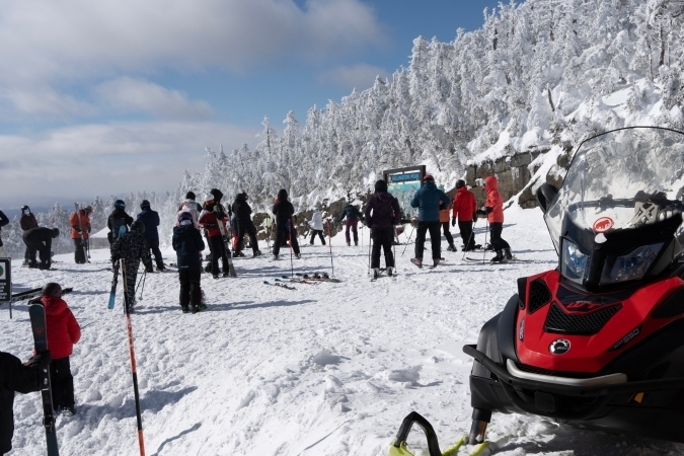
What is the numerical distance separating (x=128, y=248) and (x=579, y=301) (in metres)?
9.29

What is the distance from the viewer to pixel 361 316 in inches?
342

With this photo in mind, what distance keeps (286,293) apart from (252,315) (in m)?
1.92

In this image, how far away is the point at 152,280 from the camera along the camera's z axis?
46.6 feet

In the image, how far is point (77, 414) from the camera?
22.0ft

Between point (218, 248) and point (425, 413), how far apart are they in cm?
1059

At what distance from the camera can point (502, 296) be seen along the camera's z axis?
29.9 ft

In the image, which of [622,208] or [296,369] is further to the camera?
[296,369]

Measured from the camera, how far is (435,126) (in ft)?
174

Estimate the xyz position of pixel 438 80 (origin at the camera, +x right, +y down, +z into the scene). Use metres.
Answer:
(10.98, -16.60, 57.82)

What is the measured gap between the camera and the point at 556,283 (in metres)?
2.91

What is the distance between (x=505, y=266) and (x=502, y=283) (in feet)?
7.62

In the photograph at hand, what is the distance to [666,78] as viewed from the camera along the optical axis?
25.9 metres

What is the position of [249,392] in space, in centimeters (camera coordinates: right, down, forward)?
(-98, 178, 547)

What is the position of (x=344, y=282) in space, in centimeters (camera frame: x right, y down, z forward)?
(7, 133, 1239)

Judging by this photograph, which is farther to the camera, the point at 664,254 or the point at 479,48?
the point at 479,48

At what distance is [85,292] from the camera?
42.8ft

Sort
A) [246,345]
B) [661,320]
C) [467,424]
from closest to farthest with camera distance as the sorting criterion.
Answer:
[661,320]
[467,424]
[246,345]

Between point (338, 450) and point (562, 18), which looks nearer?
point (338, 450)

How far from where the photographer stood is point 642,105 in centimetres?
2859

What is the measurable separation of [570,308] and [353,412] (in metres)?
2.26

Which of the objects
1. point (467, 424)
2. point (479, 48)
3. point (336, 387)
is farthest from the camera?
point (479, 48)

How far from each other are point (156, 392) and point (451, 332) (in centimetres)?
414
